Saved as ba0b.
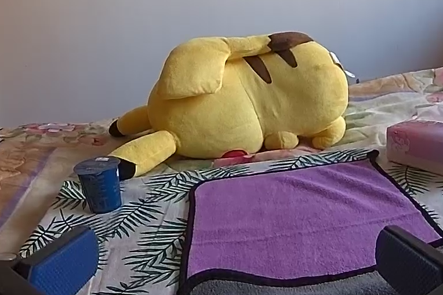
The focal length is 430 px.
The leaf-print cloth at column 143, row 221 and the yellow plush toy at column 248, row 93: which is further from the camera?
The yellow plush toy is the farther one.
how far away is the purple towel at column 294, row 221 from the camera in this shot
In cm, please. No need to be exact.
The depth is 51 cm.
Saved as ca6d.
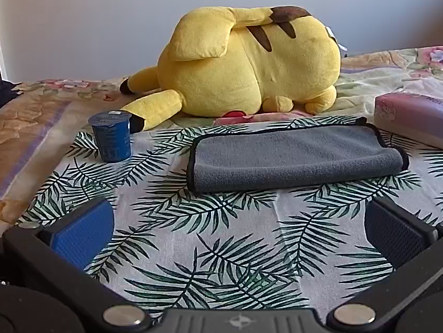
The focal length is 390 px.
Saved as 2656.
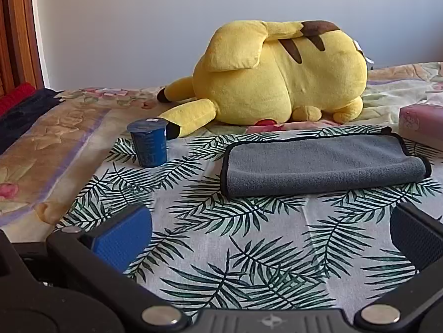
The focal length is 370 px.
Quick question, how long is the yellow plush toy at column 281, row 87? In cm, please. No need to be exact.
Probably 39 cm.
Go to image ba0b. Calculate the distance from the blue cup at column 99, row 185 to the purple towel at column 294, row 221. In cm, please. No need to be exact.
Estimated: 27 cm.
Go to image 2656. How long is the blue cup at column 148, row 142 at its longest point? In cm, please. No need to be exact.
I make the blue cup at column 148, row 142 about 8 cm.
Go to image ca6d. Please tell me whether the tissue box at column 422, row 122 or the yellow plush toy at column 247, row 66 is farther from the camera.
I think the yellow plush toy.
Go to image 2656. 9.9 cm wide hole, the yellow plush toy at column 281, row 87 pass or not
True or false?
False
